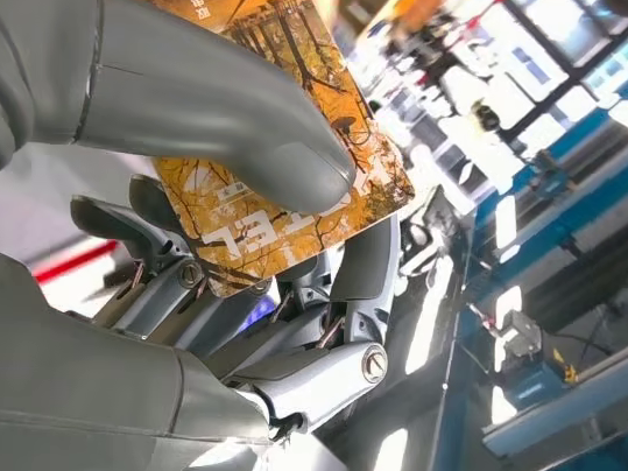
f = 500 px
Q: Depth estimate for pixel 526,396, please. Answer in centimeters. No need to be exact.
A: Around 198 cm
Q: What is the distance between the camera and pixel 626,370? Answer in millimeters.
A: Around 1962 mm
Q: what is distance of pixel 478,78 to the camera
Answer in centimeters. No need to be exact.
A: Around 396 cm
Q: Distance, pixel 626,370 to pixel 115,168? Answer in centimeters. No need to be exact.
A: Around 204 cm
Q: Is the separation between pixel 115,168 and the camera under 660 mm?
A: No
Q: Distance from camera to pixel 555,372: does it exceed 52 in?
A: Yes
